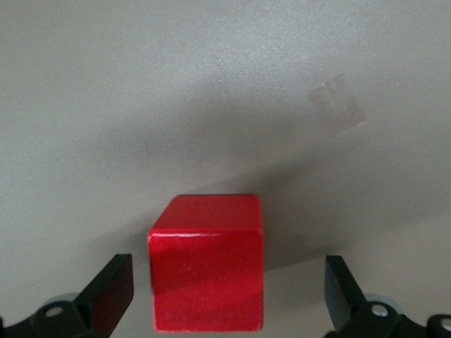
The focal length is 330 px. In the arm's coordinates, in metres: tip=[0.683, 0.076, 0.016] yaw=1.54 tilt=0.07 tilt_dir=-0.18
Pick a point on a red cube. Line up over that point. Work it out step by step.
Red cube: pixel (206, 264)
Spot straight below the gripper: (229, 262)
Error right in the picture ≈ -0.008 m
Error up in the picture ≈ 0.012 m
Picture right, in the arm's axes = (cos(yaw), sin(yaw)) = (cos(1.54), sin(1.54)) = (0.031, 1.000)
Picture up, in the arm's axes = (-sin(yaw), cos(yaw)) = (-1.000, 0.031)
Move = error right * picture right + error up * picture up = -0.008 * (0.031, 1.000) + 0.012 * (-1.000, 0.031) = (-0.012, -0.008) m
Target = tip + move = (0.683, 0.076) + (-0.012, -0.008) = (0.671, 0.068) m
Length of the move = sqrt((-0.012)^2 + (-0.008)^2) = 0.014 m
Lined up to begin with (within 0.02 m)? 0.014 < 0.02, so yes
